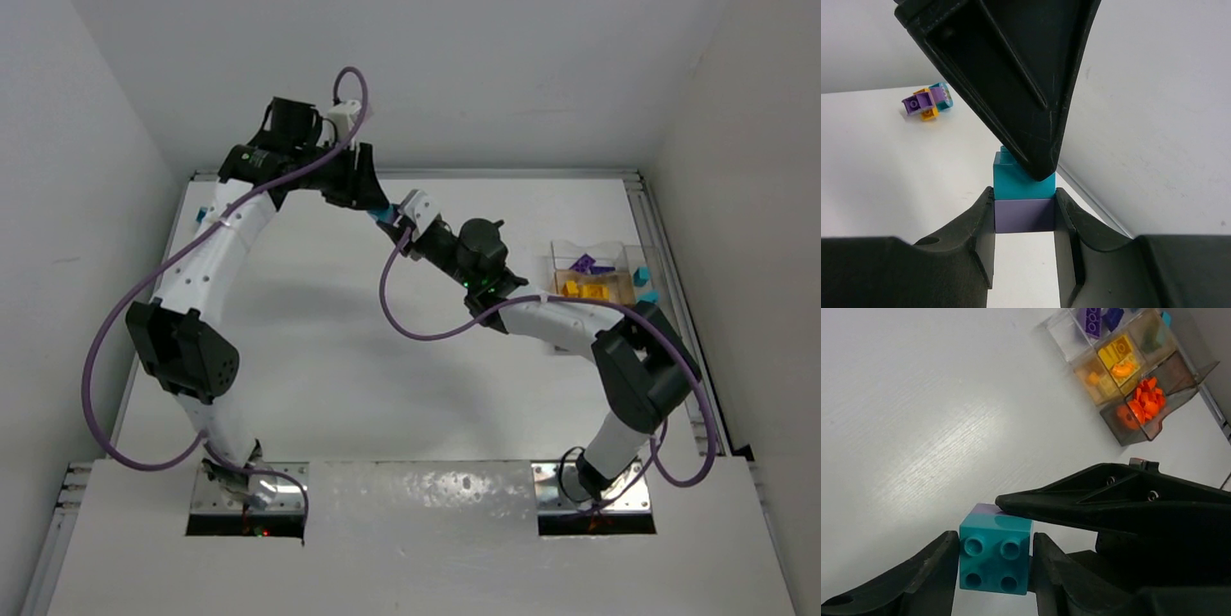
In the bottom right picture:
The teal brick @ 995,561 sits 15 centimetres from the camera.
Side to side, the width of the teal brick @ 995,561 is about 3 centimetres.
